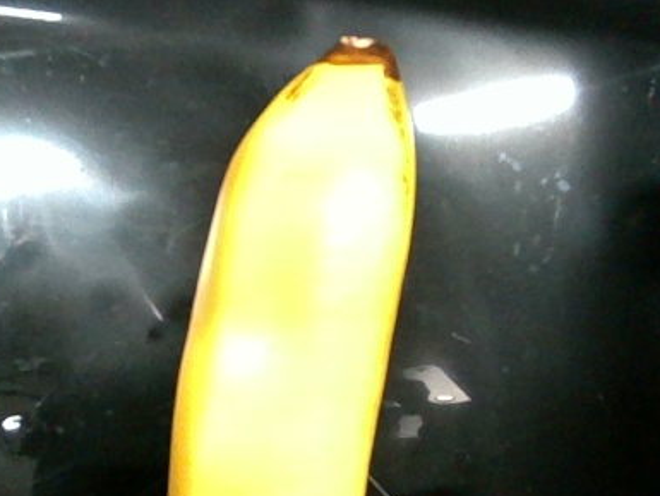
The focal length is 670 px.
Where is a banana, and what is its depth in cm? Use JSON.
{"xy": [285, 357], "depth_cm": 10.2}
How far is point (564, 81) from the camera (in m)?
0.14
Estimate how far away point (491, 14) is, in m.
0.14
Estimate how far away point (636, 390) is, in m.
0.15
